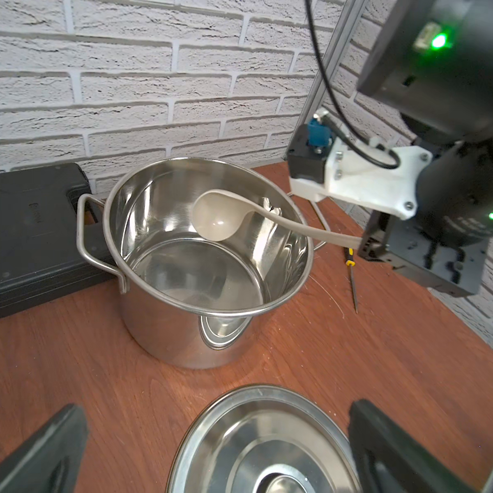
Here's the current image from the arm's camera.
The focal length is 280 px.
[INFO] the pot @ (164,328) along-axis distance ahead of gripper: 187 mm
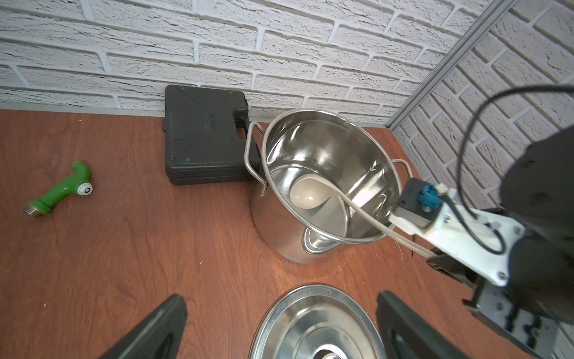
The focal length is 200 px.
[INFO] the stockpot @ (326,146) along-axis distance ahead of gripper: 383 mm
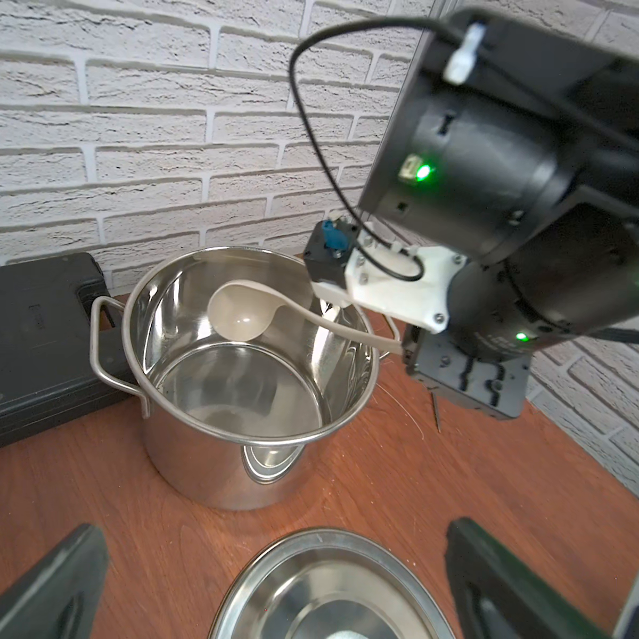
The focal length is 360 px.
[INFO] the steel stockpot @ (216,476) along-axis distance ahead of gripper: 187 mm
